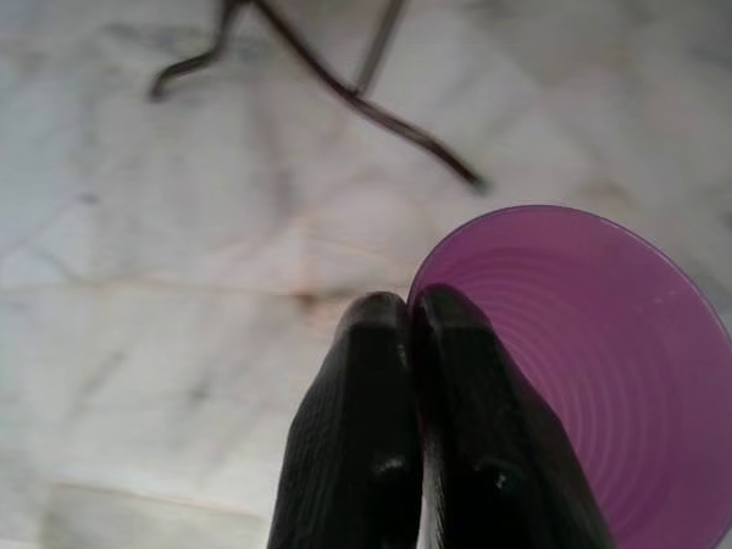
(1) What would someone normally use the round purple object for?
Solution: Holding drinks
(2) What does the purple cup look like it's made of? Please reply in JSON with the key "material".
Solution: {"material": "plastic"}
(3) Distance between the spot at pixel <148, 258> and the purple cup at pixel <610, 373> please
I need it in centimeters.
Solution: 85.8 cm
(4) How far is the purple cup at pixel <610, 373> from me, looking through this camera (centimeters)?
Solution: 12.9 cm
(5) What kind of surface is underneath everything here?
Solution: It is a pale, marble-like surface with grey and brownish veining.
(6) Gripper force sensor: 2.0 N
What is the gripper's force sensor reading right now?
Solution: The gripper's force sensor reads 2.0 N.
